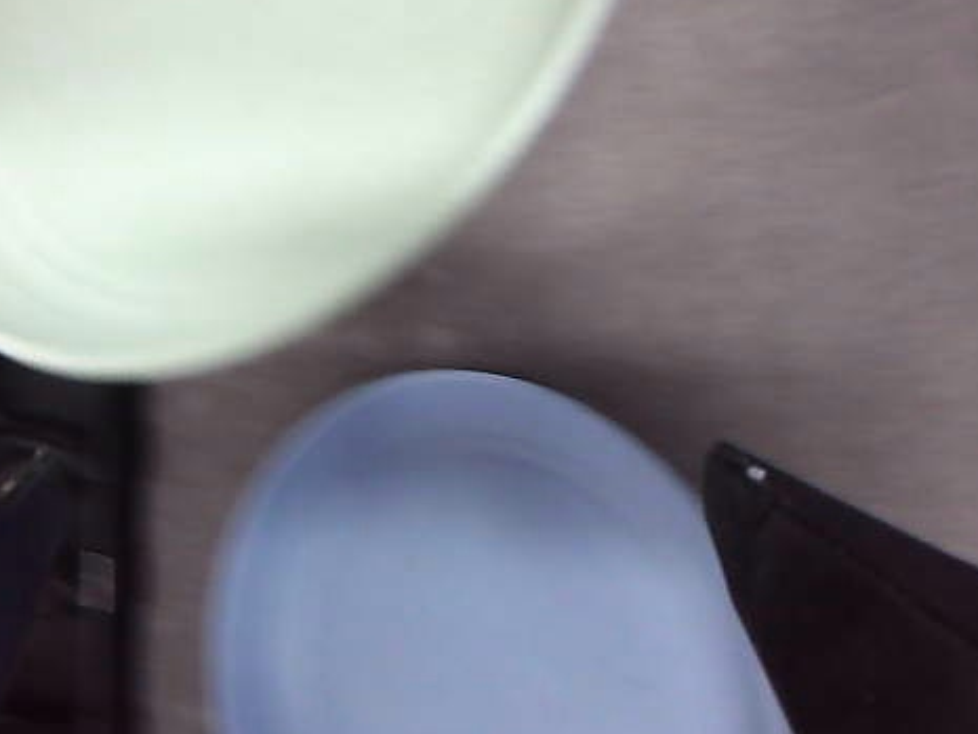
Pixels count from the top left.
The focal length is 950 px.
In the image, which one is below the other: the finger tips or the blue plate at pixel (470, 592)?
the blue plate at pixel (470, 592)

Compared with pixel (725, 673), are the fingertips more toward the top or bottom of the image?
top

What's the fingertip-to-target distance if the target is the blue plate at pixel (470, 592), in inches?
8.4 inches

